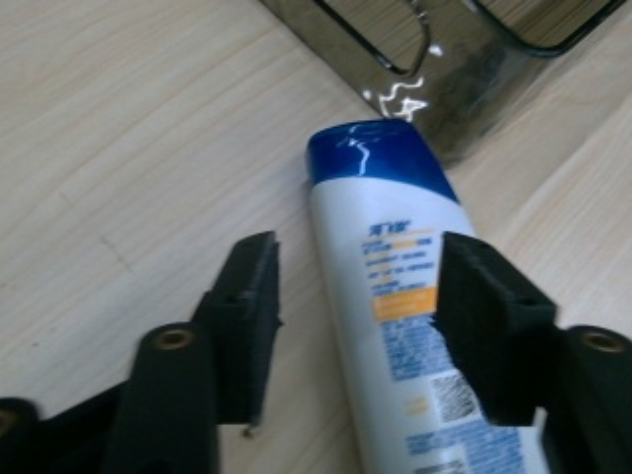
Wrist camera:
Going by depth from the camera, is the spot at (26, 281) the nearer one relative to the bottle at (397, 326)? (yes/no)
no
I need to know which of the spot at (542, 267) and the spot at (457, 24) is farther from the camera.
the spot at (542, 267)
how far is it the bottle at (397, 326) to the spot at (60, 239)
5.2 inches
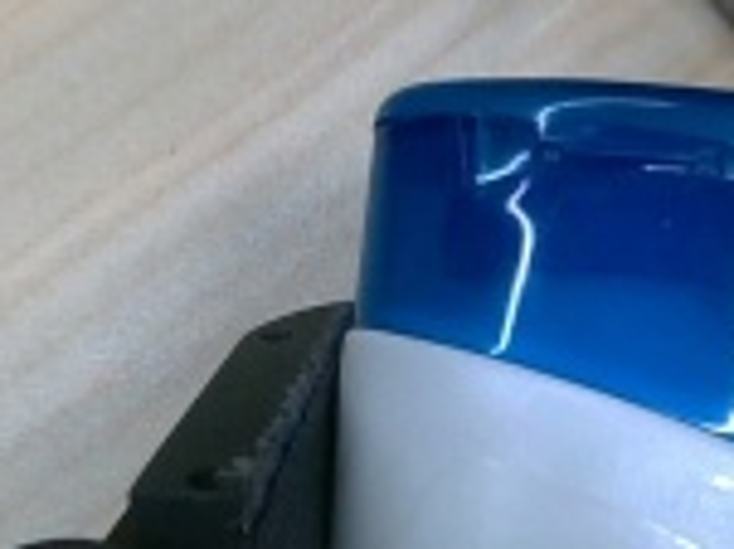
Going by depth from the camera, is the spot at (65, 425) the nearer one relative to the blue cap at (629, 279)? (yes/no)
no
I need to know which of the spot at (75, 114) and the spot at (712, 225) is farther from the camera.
the spot at (75, 114)
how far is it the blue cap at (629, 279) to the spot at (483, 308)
0.4 inches
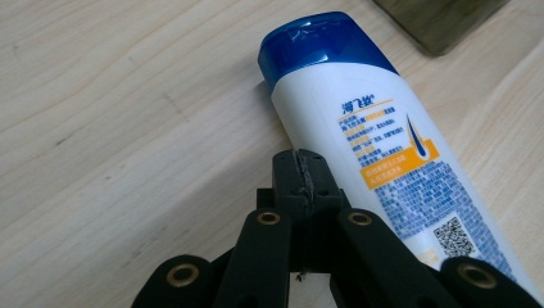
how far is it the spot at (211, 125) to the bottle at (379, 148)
2.9 inches
